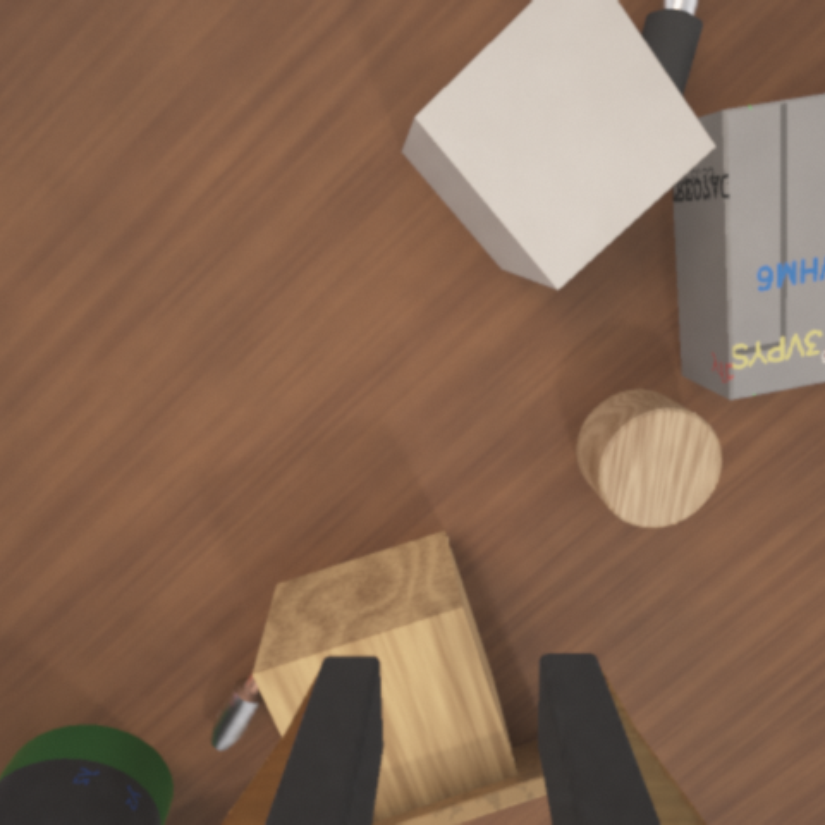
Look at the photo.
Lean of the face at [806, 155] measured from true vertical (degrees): 90
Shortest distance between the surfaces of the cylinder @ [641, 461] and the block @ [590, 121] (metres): 0.055
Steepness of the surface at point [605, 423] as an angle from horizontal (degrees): 90
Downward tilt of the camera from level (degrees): 73
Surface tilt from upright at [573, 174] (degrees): 90
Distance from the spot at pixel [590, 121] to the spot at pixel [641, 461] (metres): 0.103
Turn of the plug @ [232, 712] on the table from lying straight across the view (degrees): 61
